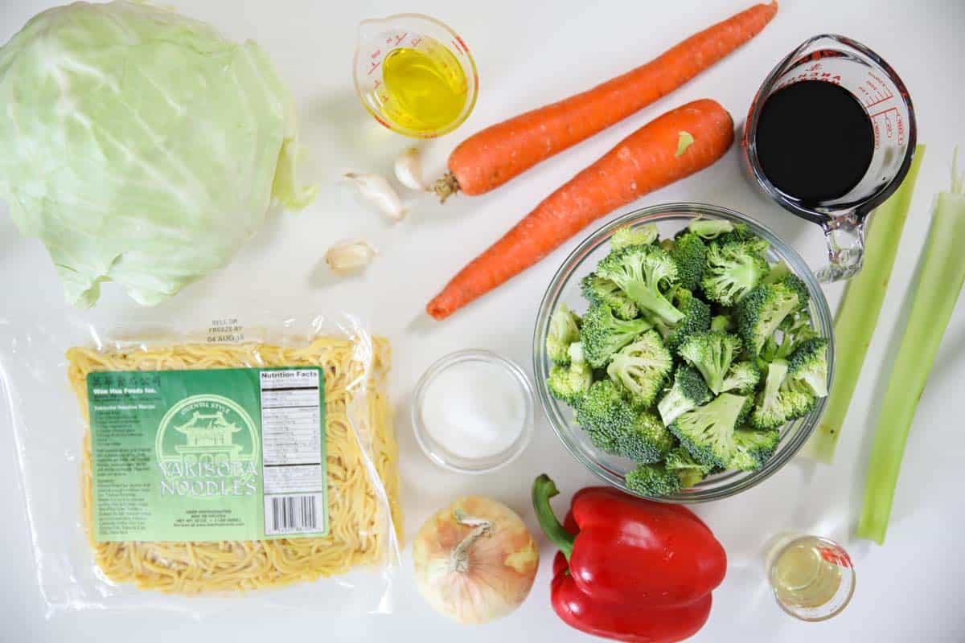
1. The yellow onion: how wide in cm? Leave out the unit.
7.8
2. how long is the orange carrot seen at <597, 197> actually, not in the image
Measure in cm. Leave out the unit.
23.0
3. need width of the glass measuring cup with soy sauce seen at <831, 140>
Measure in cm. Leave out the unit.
10.4
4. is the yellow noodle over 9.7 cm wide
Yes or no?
Yes.
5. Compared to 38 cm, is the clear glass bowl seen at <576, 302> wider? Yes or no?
No.
